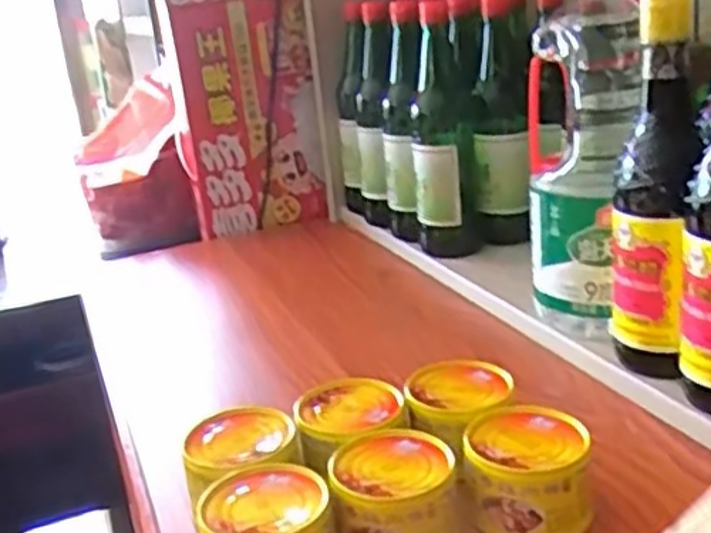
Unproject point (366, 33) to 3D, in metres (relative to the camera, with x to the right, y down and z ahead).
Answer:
(0.014, -0.306, 1.088)

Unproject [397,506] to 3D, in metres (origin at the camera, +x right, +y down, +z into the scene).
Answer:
(0.022, 0.127, 0.439)

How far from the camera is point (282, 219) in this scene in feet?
4.13

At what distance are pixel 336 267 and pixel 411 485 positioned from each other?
60.9 cm

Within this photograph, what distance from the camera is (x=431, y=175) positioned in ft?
2.95

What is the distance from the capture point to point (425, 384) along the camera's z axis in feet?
1.84

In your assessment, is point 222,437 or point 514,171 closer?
point 222,437

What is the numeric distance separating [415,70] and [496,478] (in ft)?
1.80

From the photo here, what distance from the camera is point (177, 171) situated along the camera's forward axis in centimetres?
136.2

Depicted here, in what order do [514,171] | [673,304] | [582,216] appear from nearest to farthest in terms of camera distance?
[673,304], [582,216], [514,171]

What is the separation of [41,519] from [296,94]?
1009 millimetres

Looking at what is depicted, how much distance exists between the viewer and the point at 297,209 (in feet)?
4.13

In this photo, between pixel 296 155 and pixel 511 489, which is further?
pixel 296 155

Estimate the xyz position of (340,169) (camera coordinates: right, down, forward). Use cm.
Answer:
(-2.2, -13.9, 119.5)

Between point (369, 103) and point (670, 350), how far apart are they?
1.954ft

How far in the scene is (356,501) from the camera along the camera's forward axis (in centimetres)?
44.7

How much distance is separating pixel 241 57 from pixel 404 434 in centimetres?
88.2

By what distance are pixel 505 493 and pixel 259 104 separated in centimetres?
90.4

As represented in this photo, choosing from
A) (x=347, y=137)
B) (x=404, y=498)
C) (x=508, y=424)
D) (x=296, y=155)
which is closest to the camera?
(x=404, y=498)

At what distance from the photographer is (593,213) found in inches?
25.23

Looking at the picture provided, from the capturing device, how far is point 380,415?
53.3cm

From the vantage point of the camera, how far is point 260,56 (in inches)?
50.03

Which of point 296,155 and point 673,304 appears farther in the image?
point 296,155
